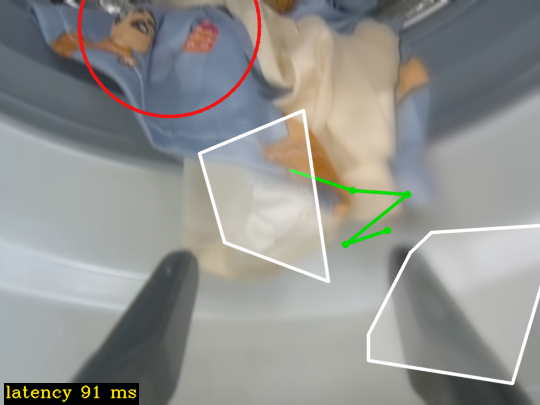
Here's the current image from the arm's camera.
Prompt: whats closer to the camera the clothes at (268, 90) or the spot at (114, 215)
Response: Pretty sure it's the clothes at (268, 90).

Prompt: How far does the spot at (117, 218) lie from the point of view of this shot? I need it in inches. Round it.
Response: Depth: 9 inches.

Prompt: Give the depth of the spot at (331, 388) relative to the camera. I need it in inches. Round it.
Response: Around 12 inches.

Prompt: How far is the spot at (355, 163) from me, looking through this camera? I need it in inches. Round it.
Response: Close to 6 inches.

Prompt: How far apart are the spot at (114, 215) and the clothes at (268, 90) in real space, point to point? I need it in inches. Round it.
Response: Estimated: 4 inches.

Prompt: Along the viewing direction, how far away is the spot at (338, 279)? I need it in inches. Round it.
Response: Depth: 9 inches.

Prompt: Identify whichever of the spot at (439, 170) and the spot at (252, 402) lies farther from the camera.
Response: The spot at (252, 402) is further away.

